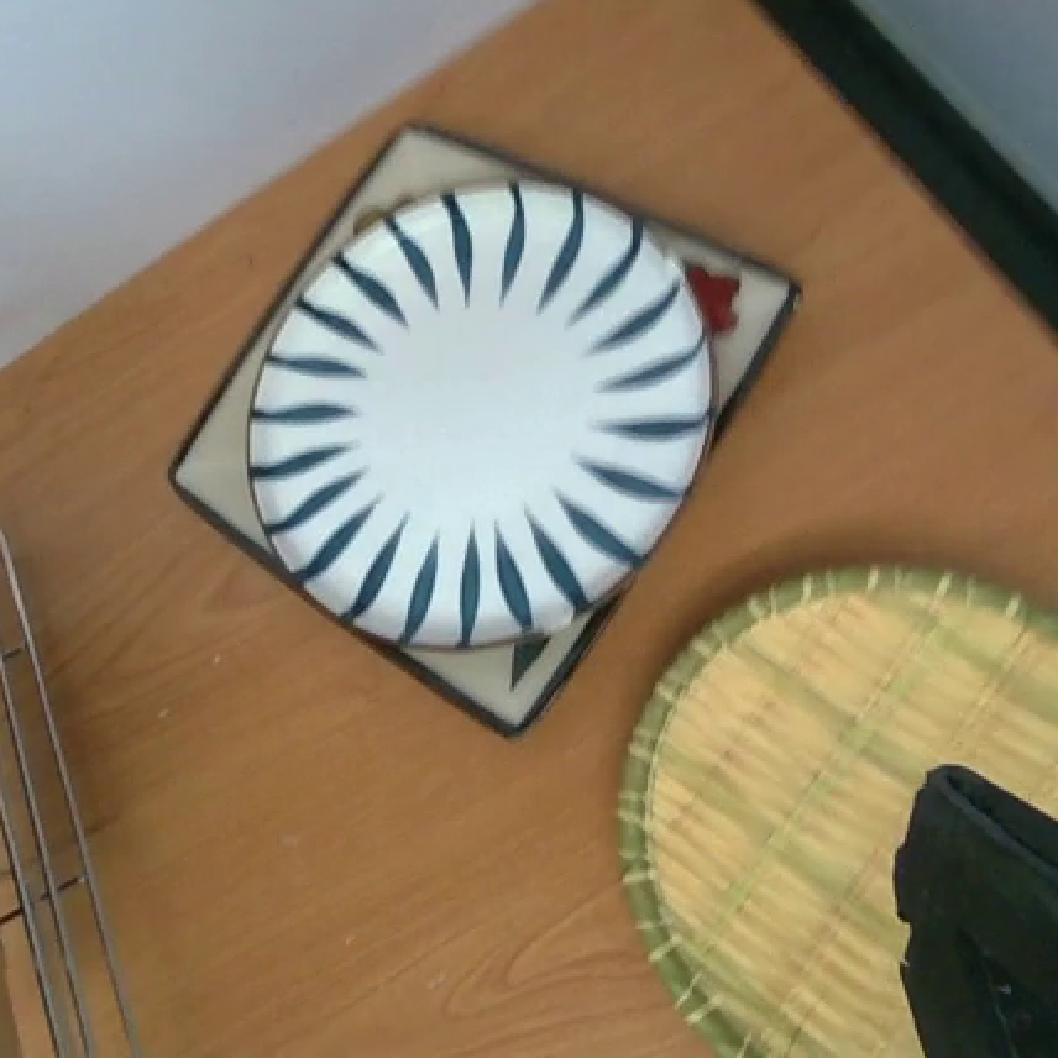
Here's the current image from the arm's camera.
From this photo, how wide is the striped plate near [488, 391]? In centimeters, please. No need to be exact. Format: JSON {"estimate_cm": 20}
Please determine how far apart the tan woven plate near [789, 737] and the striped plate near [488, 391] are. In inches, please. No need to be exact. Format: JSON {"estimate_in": 7}
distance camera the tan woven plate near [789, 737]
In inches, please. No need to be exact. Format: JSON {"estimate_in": 13}
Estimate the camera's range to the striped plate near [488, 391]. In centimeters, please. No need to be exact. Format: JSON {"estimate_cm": 41}
